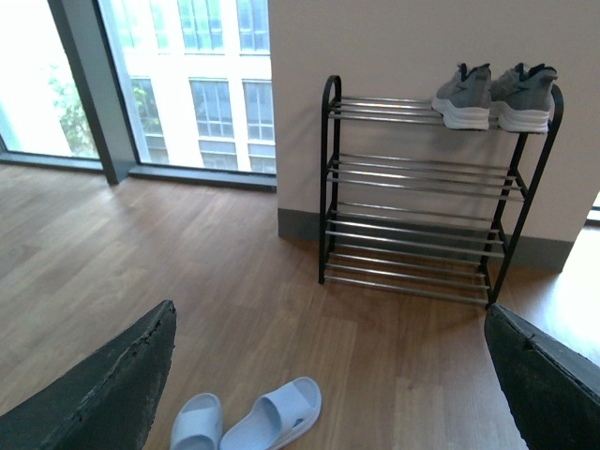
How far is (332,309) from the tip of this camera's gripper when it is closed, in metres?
0.892

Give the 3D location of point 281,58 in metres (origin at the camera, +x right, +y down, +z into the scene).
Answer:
(-0.048, -0.440, 0.957)

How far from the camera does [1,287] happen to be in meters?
1.106

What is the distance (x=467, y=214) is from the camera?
1099 millimetres

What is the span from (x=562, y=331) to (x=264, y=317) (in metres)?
0.732

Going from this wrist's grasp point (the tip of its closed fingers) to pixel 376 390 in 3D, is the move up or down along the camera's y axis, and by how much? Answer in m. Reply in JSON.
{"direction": "down", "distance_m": 0.315}

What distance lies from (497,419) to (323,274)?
1.726 ft

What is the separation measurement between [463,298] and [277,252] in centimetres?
55.4

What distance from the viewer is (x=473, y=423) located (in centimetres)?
72.1

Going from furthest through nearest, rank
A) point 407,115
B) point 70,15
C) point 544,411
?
point 70,15 > point 407,115 > point 544,411

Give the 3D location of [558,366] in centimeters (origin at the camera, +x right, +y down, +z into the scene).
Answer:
(5.2, 2.8, 7.5)

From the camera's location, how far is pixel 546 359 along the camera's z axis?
3.03 inches

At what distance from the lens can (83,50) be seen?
150.7cm

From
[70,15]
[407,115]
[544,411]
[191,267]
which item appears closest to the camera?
[544,411]

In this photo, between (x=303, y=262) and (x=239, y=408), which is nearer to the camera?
(x=239, y=408)

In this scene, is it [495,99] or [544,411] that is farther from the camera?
[495,99]

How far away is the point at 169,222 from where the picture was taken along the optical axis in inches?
54.42

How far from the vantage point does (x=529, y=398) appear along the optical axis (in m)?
0.082

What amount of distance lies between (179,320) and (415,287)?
63.5 cm

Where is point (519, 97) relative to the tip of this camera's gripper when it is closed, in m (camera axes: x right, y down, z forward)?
(0.388, -0.260, 0.567)

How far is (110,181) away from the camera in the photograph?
1.778 m

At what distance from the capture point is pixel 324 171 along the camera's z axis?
0.930m

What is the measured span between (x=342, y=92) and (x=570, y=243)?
779 mm

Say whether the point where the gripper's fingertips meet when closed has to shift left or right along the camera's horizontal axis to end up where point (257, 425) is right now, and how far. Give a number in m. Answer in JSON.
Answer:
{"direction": "left", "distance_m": 0.089}

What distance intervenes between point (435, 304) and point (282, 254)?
0.472 m

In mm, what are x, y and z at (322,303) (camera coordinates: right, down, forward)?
(60, 195, 991)

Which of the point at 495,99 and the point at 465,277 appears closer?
the point at 495,99
